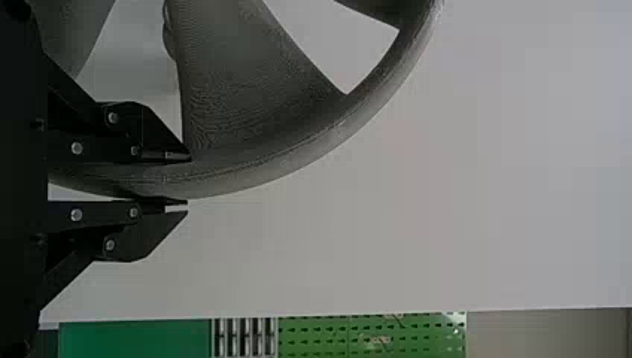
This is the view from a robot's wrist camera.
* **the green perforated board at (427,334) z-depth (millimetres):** 1286
